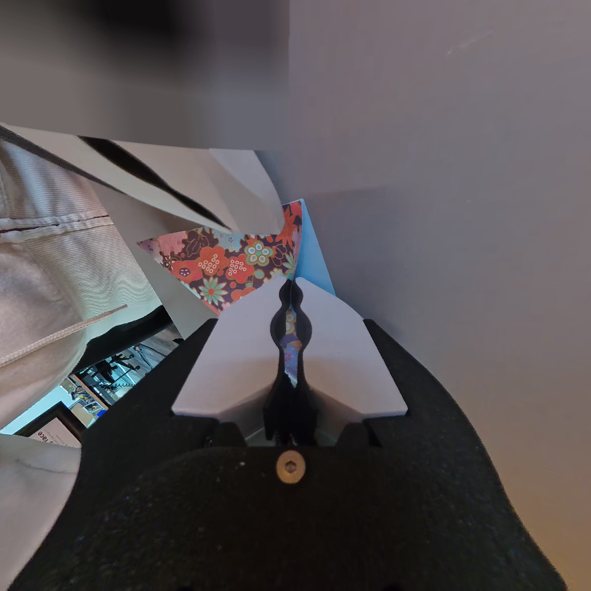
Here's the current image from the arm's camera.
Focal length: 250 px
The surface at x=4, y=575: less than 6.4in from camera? no
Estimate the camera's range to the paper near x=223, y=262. 6.3in
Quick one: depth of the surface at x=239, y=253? 6.0in
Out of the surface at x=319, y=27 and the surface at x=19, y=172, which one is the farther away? the surface at x=19, y=172
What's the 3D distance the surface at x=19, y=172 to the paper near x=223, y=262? 7.6in
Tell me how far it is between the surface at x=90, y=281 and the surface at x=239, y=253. 7.7in
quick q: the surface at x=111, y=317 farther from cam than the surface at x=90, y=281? yes
